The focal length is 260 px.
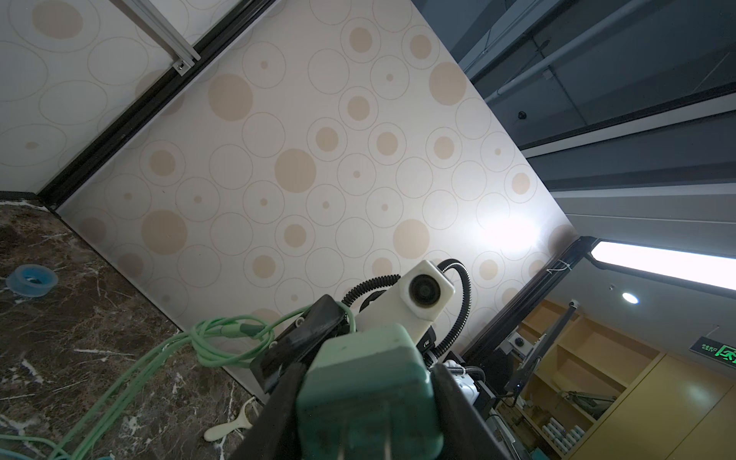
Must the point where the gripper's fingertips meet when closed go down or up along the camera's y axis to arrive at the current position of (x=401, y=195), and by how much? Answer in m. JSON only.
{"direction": "up", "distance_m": 0.139}

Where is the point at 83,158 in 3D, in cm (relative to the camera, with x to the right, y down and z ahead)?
(-62.8, -14.9, 57.4)

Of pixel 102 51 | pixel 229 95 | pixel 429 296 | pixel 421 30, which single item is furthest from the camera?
pixel 421 30

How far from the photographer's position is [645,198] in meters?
1.82

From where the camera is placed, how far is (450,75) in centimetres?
69.6

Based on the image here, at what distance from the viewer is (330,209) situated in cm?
68.5

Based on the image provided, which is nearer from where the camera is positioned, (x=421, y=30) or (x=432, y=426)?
(x=432, y=426)

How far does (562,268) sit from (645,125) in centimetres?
142.1

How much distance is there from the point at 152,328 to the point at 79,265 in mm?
175

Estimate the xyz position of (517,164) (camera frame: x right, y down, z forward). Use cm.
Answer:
(44.1, -17.6, 73.9)

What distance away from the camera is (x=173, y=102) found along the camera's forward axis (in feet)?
2.02

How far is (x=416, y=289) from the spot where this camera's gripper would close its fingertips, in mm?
100

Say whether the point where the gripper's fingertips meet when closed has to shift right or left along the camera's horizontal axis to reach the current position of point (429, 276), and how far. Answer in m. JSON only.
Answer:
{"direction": "right", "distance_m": 0.047}

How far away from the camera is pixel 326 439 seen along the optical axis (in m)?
0.08

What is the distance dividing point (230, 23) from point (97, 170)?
1.462 ft

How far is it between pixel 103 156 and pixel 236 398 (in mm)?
597

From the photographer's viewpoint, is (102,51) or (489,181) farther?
(489,181)

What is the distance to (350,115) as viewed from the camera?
0.67 meters

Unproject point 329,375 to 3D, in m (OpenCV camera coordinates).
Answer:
(-0.011, 0.045, 0.086)

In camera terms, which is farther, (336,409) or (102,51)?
(102,51)

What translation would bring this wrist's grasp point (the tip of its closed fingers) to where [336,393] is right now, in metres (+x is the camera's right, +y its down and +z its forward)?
(-0.008, -0.004, -0.015)

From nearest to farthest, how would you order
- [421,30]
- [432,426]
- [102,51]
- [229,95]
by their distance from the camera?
[432,426] < [102,51] < [229,95] < [421,30]

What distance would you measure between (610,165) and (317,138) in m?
2.82

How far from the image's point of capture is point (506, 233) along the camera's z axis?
0.75m

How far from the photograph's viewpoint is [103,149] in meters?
0.58

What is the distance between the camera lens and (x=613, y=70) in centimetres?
211.7

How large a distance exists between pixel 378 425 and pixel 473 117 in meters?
0.78
